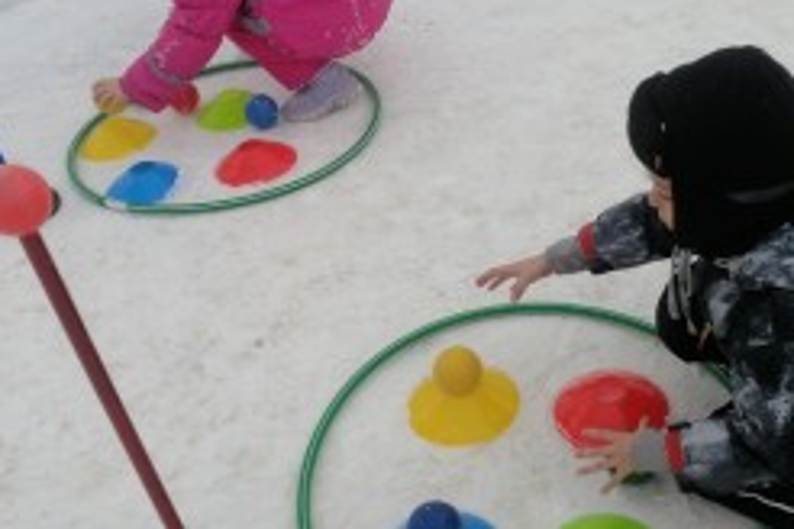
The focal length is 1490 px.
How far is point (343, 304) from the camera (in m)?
2.552
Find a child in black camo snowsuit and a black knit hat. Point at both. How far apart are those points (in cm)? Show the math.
Child in black camo snowsuit: pixel (776, 311), depth ≈ 190.2 cm
Black knit hat: pixel (727, 146), depth ≈ 176.6 cm
Offset in the image plane ≈ 21.2 cm
Depth offset = 190.2 - 176.6 = 13.6 cm
Straight-line distance = √(offset in the image plane² + depth offset²) = √(21.2² + 13.6²) = 25.2 cm
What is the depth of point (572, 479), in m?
2.180
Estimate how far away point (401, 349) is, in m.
2.414
